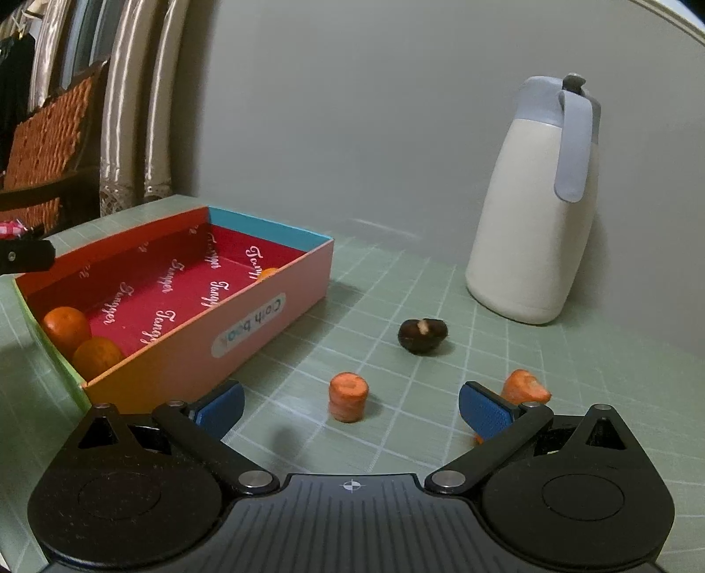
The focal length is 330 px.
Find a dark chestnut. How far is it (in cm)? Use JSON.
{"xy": [419, 337], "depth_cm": 24.4}
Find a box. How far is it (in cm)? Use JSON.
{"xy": [172, 289], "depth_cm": 28.3}
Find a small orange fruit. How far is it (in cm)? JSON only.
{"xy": [67, 327], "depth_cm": 16.0}
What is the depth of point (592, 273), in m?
0.393
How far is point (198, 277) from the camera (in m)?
0.311
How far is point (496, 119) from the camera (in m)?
0.378
